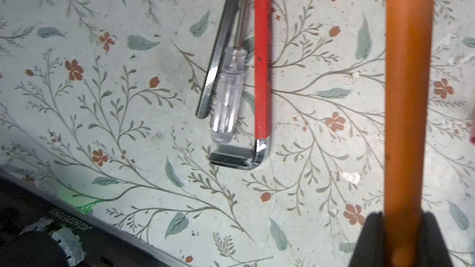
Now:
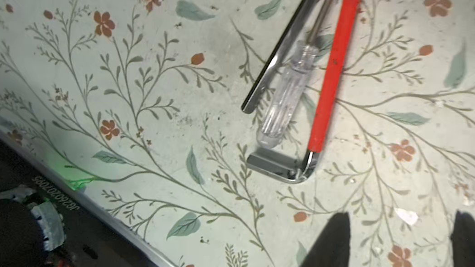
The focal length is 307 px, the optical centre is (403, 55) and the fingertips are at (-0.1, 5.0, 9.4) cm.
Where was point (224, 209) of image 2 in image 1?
[204, 203]
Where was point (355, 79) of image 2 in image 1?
[283, 70]
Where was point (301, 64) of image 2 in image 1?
[234, 67]
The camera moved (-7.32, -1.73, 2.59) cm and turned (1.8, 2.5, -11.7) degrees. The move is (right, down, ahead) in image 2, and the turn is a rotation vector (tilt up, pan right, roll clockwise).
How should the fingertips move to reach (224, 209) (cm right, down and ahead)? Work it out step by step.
Match in image 1: (204, 203)
Lens distortion: small
Corrected for the turn = (204, 203) rotated by (-1.8, -2.5, 11.7) degrees = (153, 173)
Parallax in x = 153 - 224 = -71 px
Pixels from centre = 153 - 403 = -250 px
Depth = (focal length × move right - pixels from centre × move ahead) / parallax = (307 × (-7.32) - (-250) × 2.59) / (-71) = (-2247.24 - (-647.5)) / (-71) = -1599.74 / (-71) = 22.5 cm
Right of the camera ≈ -13.1 cm
Down from the camera ≈ 10.6 cm
Offset = (right, down, depth) - fingertips = (-13.1, 10.6, 22.5) - (-0.1, 5.0, 9.4) = (-13.0, 5.6, 13.1) cm
Between the fingers? no
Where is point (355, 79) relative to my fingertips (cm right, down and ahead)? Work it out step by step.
Match in image 1: (283, 70)
Lens distortion: small
Corrected for the turn = (283, 70) rotated by (-1.8, -2.5, 11.7) degrees = (266, 53)
Parallax in x = 266 - 355 = -89 px
Pixels from centre = 266 - 403 = -137 px
Depth = (focal length × move right - pixels from centre × move ahead) / parallax = (307 × (-7.32) - (-137) × 2.59) / (-89) = (-2247.24 - (-354.83)) / (-89) = -1892.41 / (-89) = 21.3 cm
Right of the camera = (x - centre x) × depth / focal length = (355 - 403) × 21.3 / 307 = -3.3 cm
Down from the camera = (y - centre y) × depth / focal length = (79 - 55) × 21.3 / 307 = 1.7 cm
Offset = (right, down, depth) - fingertips = (-3.3, 1.7, 21.3) - (-0.1, 5.0, 9.4) = (-3.2, -3.3, 11.9) cm
Between the fingers? no
